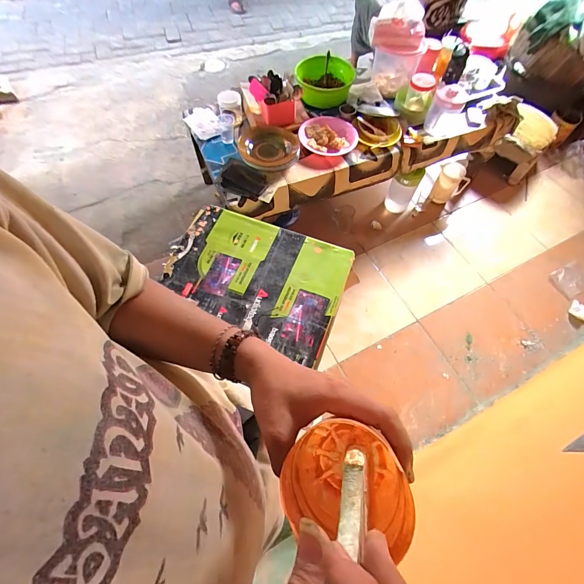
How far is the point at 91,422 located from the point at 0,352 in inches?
2.09

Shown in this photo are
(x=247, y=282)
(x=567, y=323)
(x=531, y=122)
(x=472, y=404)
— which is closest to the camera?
(x=247, y=282)

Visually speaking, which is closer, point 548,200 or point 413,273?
point 413,273

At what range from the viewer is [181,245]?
0.991 metres

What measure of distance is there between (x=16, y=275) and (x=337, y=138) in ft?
4.148

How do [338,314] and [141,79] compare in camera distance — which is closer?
[338,314]

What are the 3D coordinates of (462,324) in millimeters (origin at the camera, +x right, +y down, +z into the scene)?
(732, 138, 1383)

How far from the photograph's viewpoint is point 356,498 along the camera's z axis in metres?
0.179

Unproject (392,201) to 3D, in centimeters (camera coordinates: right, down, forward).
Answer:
(51.1, -45.7, 163.6)

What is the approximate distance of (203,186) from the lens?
1702 millimetres

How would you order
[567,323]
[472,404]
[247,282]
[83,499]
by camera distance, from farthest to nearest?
1. [567,323]
2. [472,404]
3. [247,282]
4. [83,499]

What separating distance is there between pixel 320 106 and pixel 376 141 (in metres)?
0.288

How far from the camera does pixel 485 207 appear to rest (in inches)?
66.81

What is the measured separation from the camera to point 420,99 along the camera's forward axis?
135.2 centimetres

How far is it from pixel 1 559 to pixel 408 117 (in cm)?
155.6

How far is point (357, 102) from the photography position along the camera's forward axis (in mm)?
1340

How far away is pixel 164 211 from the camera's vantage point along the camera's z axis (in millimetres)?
1658

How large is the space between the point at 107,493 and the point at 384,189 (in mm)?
1625

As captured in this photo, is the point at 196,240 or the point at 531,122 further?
the point at 531,122

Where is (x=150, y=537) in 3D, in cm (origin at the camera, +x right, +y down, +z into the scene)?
(-8.0, 13.8, 18.1)

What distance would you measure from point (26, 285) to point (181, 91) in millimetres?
2551

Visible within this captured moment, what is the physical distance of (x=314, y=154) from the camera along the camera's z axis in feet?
4.102

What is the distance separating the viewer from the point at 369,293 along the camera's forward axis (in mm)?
1450
